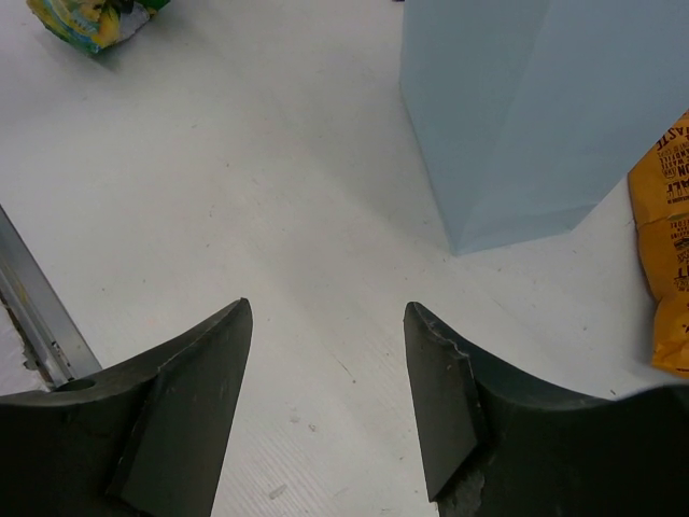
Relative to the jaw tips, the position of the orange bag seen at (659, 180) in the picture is higher.
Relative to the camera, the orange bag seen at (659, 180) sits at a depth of 366 millimetres.
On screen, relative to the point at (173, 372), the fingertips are higher.
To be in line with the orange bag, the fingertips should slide 281 millimetres to the right.
